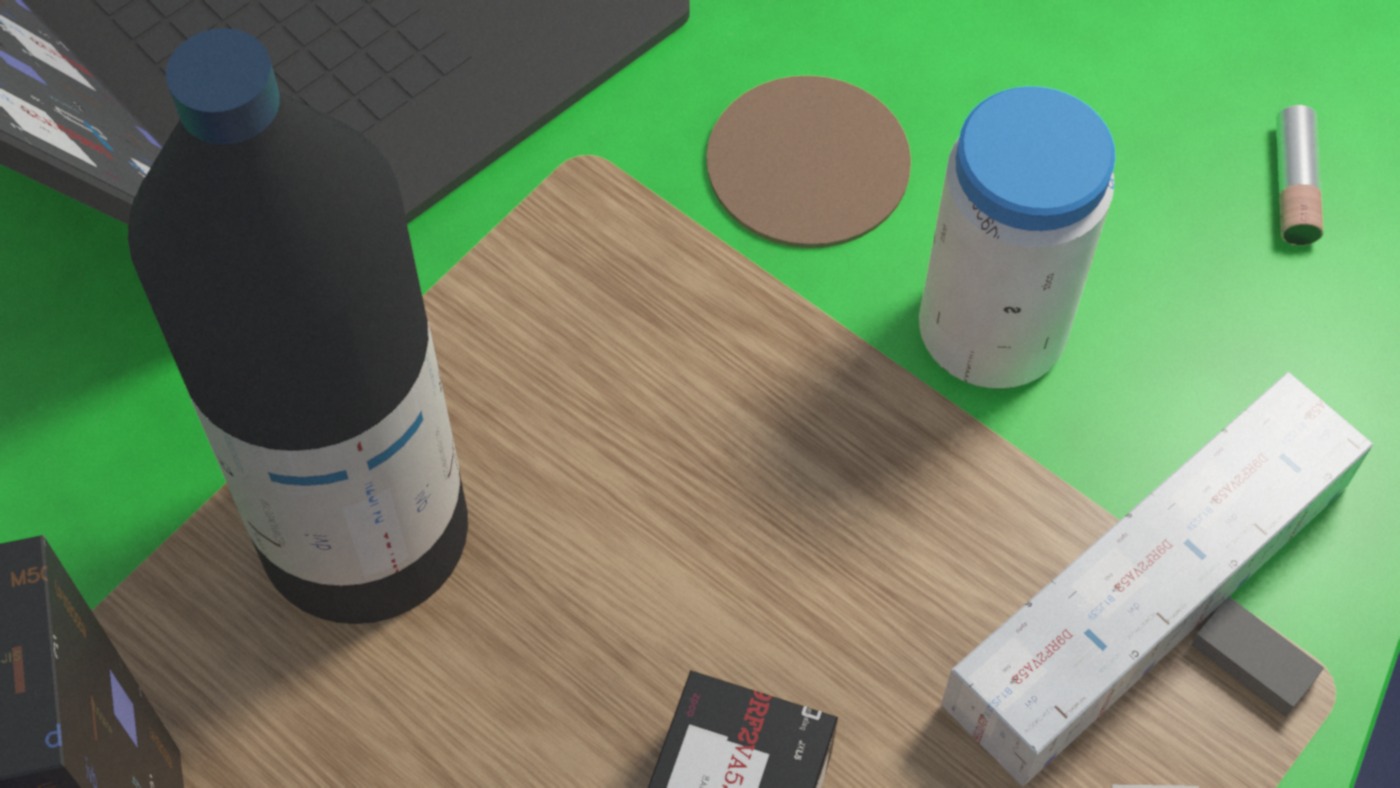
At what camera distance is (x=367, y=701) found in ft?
2.789

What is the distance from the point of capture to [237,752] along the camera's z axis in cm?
84.0

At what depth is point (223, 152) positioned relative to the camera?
62.4 cm

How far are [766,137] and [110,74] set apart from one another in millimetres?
305

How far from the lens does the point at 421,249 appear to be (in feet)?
3.129

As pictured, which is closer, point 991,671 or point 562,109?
point 991,671

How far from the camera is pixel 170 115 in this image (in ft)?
3.194

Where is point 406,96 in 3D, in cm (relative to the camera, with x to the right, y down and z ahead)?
(-13.5, -13.7, 97.9)

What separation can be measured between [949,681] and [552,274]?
26.1 cm

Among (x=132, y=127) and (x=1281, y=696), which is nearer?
(x=1281, y=696)

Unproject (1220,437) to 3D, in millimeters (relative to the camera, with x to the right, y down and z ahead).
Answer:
(212, 18, 864)

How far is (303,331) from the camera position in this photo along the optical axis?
0.664 meters

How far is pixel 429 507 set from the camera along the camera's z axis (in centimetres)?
81.5

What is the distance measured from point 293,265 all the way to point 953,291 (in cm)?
31.4

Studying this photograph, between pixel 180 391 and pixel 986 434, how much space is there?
34.8 cm

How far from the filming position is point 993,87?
39.30 inches

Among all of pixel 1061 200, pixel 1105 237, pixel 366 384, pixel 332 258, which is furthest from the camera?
pixel 1105 237
